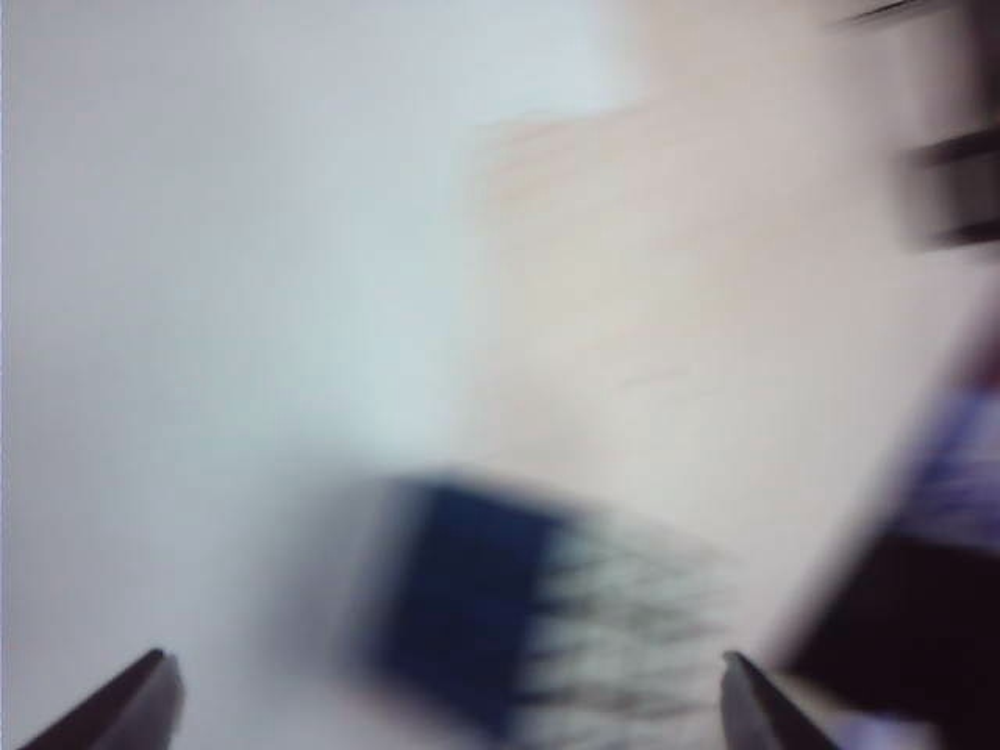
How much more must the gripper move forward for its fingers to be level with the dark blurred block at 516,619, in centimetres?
3.5 cm ahead.
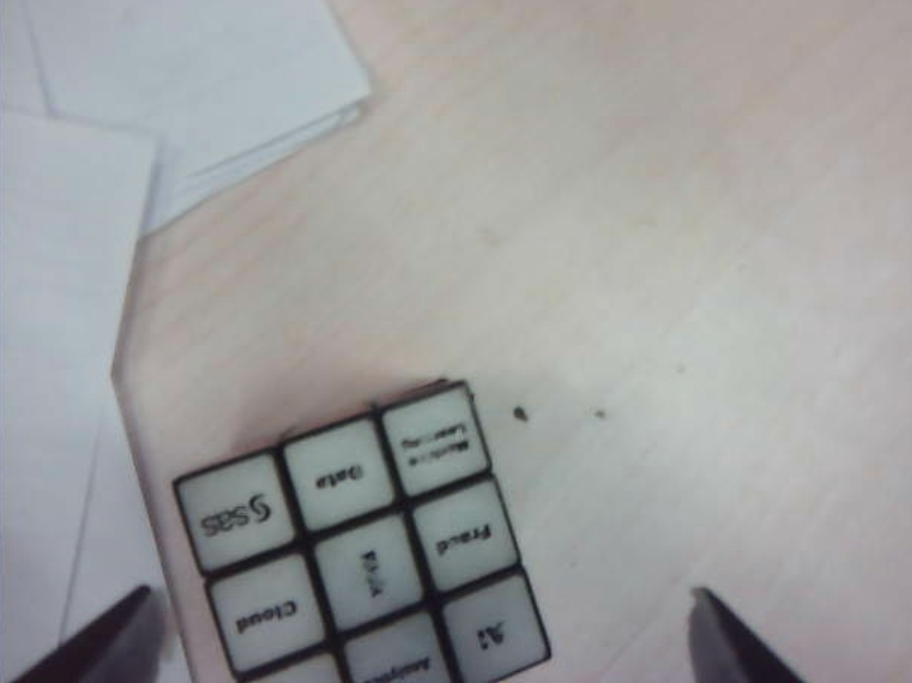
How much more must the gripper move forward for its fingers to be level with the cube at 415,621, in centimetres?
2.1 cm ahead.
